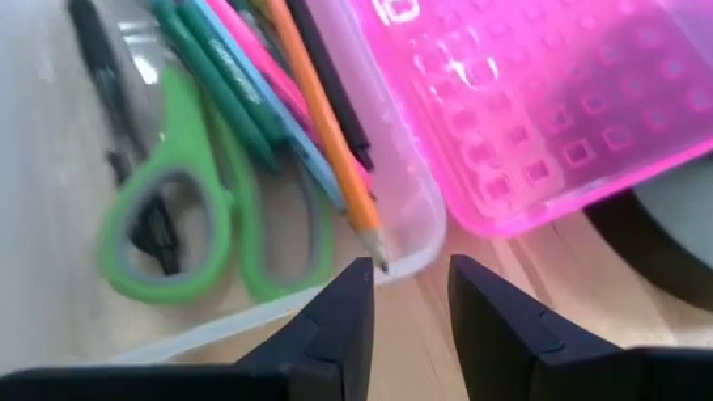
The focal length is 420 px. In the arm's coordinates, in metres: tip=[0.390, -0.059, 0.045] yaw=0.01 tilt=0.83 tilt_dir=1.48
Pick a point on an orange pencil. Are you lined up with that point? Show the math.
Orange pencil: pixel (365, 219)
Going straight down, the gripper lands at: (382, 314)
Gap right in the picture ≈ -0.009 m
Gap up in the picture ≈ 0.028 m
Picture right, in the arm's axes = (cos(yaw), sin(yaw)) = (cos(0.01), sin(0.01)) = (1.000, 0.010)
Picture up, in the arm's axes = (-sin(yaw), cos(yaw)) = (-0.010, 1.000)
Move = gap right * picture right + gap up * picture up = -0.009 * (1.000, 0.010) + 0.028 * (-0.010, 1.000) = (-0.009, 0.028) m
Goal = tip + move = (0.390, -0.059) + (-0.009, 0.028) = (0.381, -0.031) m
Length of the move = sqrt((-0.009)^2 + 0.028^2) = 0.029 m
Lined up (within 0.02 m)? 0.029 >= 0.02, so no
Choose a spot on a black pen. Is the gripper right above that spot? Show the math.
Black pen: pixel (153, 231)
Going straight down, the gripper lands at: (382, 314)
Gap right in the picture ≈ -0.078 m
Gap up in the picture ≈ 0.020 m
Picture right, in the arm's axes = (cos(yaw), sin(yaw)) = (cos(0.01), sin(0.01)) = (1.000, 0.010)
Picture up, in the arm's axes = (-sin(yaw), cos(yaw)) = (-0.010, 1.000)
Move = gap right * picture right + gap up * picture up = -0.078 * (1.000, 0.010) + 0.020 * (-0.010, 1.000) = (-0.078, 0.019) m
Goal = tip + move = (0.390, -0.059) + (-0.078, 0.019) = (0.312, -0.040) m
Length of the move = sqrt((-0.078)^2 + 0.019^2) = 0.080 m
Lined up (within 0.02 m)? 0.080 >= 0.02, so no
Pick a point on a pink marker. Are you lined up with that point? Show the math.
Pink marker: pixel (278, 79)
Going straight down, the gripper lands at: (382, 314)
Gap right in the picture ≈ -0.044 m
Gap up in the picture ≈ 0.083 m
Picture right, in the arm's axes = (cos(yaw), sin(yaw)) = (cos(0.01), sin(0.01)) = (1.000, 0.010)
Picture up, in the arm's axes = (-sin(yaw), cos(yaw)) = (-0.010, 1.000)
Move = gap right * picture right + gap up * picture up = -0.044 * (1.000, 0.010) + 0.083 * (-0.010, 1.000) = (-0.045, 0.083) m
Goal = tip + move = (0.390, -0.059) + (-0.045, 0.083) = (0.345, 0.024) m
Length of the move = sqrt((-0.045)^2 + 0.083^2) = 0.094 m
Lined up (within 0.02 m)? 0.094 >= 0.02, so no
